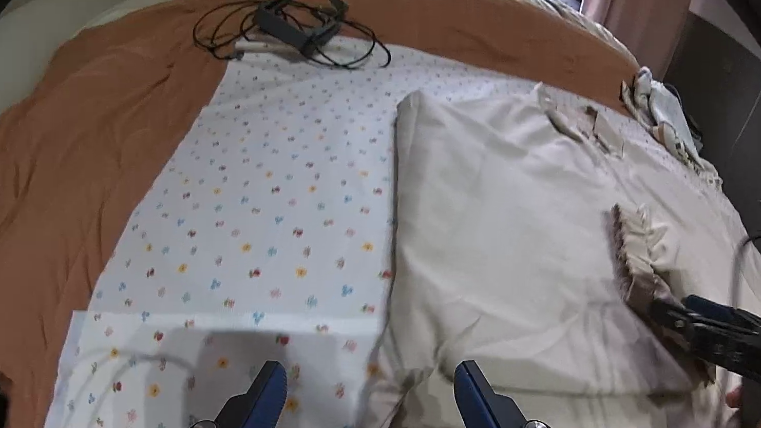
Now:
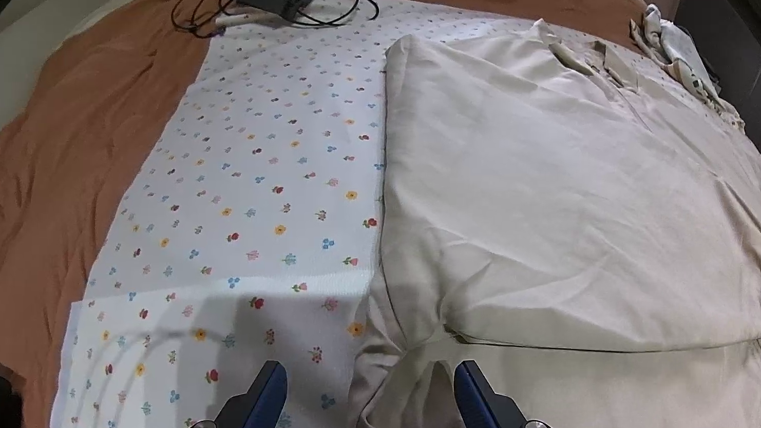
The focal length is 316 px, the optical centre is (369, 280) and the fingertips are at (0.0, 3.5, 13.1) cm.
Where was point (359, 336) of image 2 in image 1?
[372, 377]
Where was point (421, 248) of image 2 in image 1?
[424, 302]
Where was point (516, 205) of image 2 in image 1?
[504, 267]
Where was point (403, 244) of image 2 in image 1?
[410, 298]
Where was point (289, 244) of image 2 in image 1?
[310, 287]
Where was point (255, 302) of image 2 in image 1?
[281, 339]
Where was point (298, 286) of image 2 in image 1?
[320, 327]
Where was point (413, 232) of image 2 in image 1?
[418, 289]
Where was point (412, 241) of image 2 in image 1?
[417, 296]
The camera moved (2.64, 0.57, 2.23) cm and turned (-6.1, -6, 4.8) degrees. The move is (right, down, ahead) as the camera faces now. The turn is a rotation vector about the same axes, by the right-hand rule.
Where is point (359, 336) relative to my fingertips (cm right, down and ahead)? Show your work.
In image 1: (372, 377)
Lens distortion: small
Without the rotation = (372, 377) rotated by (6.1, 6, -4.8) degrees = (411, 340)
Disparity in x = 411 - 359 = 52 px
Pixels from centre = 411 - 369 = 42 px
Depth = (focal length * move right - pixels from centre * move ahead) / disparity = (316 * 2.64 - 42 * 2.23) / 52 = (834.24 - 93.66) / 52 = 740.58 / 52 = 14.2 cm
Right of the camera = (x - centre x) * depth / focal length = (359 - 369) * 14.2 / 316 = -0.4 cm
Down from the camera = (y - centre y) * depth / focal length = (336 - 280) * 14.2 / 316 = 2.5 cm
Offset = (right, down, depth) - fingertips = (-0.4, 2.5, 14.2) - (0.0, 3.5, 13.1) = (-0.4, -1.0, 1.1) cm
Between the fingers? maybe
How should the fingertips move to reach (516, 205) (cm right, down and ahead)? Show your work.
In image 1: (504, 267)
Lens distortion: too large to triangulate
Depth ≈ 15.6 cm
Right of the camera ≈ 8.1 cm
Down from the camera ≈ -4.2 cm
Offset = (right, down, depth) - fingertips = (8.1, -4.2, 15.6) - (0.0, 3.5, 13.1) = (8.1, -7.7, 2.5) cm
Between the fingers? no
